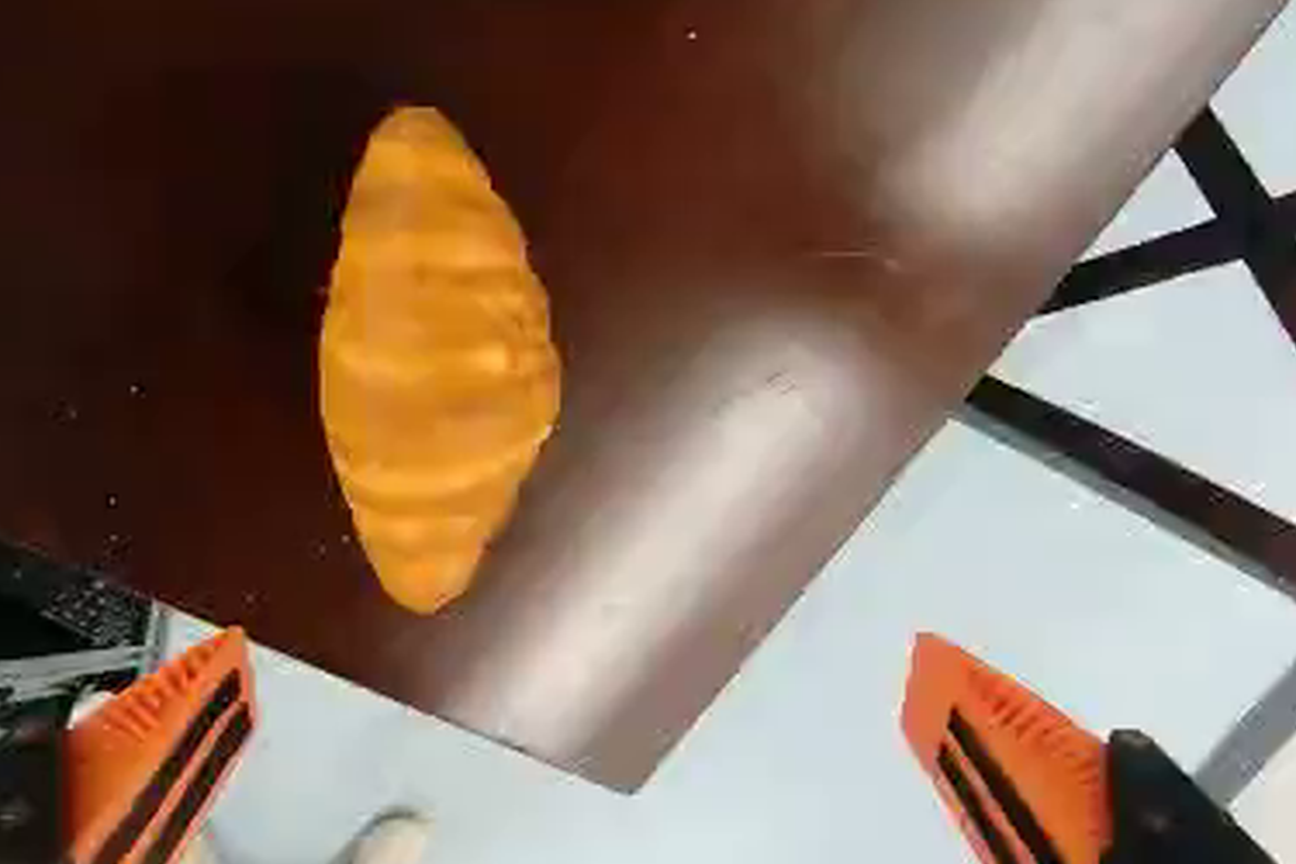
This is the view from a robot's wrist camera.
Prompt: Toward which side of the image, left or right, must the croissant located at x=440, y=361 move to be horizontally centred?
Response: right

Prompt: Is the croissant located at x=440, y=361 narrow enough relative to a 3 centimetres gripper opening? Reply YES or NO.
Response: NO

